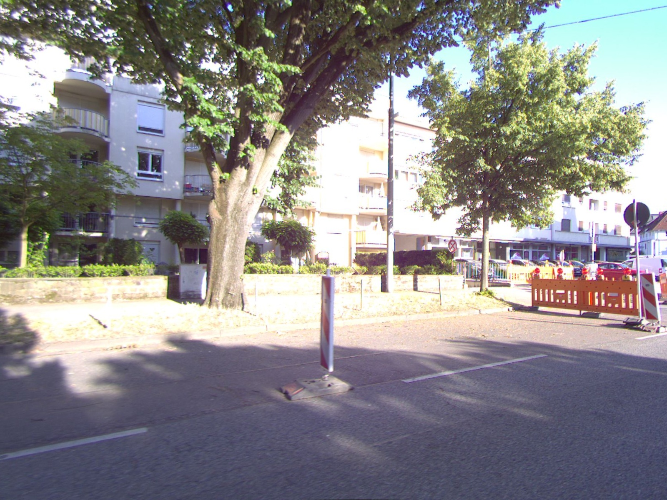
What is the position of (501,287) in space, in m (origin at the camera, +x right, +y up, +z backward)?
(7.90, -1.70, -18.77)

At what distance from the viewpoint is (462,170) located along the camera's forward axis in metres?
14.4

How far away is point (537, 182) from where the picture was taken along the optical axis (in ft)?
55.5

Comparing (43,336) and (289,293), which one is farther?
(289,293)

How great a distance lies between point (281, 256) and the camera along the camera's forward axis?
2588cm

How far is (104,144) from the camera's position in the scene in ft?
82.0

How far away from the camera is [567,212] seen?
46.2 metres

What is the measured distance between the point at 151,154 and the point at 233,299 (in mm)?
20597

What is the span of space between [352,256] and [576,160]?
18694 mm

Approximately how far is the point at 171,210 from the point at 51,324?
1501 cm

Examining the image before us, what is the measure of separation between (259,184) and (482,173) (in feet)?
28.1

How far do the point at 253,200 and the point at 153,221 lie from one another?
18.0 meters

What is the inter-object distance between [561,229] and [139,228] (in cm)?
4275

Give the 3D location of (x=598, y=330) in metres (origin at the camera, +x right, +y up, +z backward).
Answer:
(5.86, -1.71, -8.70)

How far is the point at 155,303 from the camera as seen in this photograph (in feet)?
35.4

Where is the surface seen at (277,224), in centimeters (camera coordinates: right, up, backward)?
(-346, 151, -2578)

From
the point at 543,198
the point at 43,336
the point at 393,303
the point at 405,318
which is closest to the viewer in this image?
the point at 43,336

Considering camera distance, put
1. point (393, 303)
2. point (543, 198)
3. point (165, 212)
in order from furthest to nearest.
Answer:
point (165, 212) → point (543, 198) → point (393, 303)

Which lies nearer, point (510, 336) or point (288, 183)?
point (510, 336)

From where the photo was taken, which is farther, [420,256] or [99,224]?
[99,224]

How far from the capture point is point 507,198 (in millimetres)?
14691

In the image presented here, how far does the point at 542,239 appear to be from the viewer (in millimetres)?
43446

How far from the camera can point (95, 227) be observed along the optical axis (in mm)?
24789
